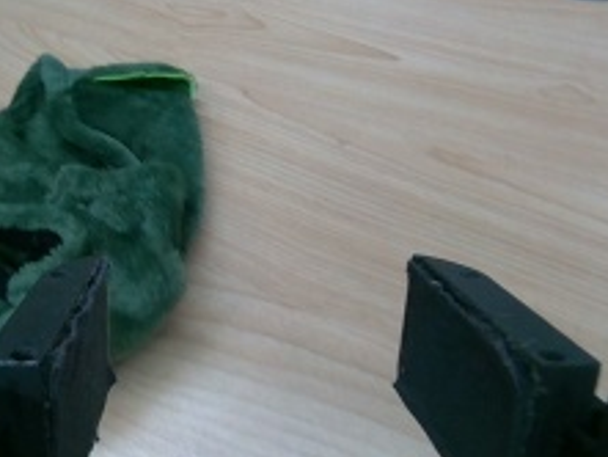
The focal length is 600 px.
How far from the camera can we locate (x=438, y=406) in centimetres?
9.1

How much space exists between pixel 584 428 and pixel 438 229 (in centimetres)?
15.8

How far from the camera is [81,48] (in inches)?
12.15

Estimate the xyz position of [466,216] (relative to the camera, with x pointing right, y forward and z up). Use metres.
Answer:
(0.059, 0.235, 0.004)

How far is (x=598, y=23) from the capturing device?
0.310 meters

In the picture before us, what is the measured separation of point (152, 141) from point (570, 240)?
15.6 centimetres

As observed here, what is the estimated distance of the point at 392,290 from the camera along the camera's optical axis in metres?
0.213

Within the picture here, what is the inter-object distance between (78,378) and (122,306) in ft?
0.339

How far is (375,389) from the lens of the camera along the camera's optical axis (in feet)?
0.623

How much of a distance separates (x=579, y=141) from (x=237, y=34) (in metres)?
0.166

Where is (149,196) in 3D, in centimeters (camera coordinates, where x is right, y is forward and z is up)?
(-5.2, 19.7, 1.1)

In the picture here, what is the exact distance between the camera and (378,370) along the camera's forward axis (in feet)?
0.637

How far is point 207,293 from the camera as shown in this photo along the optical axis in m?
0.211

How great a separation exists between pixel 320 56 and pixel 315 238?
0.367 ft

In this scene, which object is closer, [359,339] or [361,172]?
[359,339]

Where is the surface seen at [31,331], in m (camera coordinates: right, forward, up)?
(-0.035, 0.072, -0.013)

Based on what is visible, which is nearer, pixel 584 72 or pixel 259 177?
pixel 259 177

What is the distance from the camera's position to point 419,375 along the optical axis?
9.6 cm

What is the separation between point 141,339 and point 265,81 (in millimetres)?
152

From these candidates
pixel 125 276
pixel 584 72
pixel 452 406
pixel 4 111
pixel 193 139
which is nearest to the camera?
pixel 452 406

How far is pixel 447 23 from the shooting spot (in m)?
0.313

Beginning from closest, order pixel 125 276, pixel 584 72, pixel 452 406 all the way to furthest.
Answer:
pixel 452 406 < pixel 125 276 < pixel 584 72

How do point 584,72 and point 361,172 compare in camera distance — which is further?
point 584,72
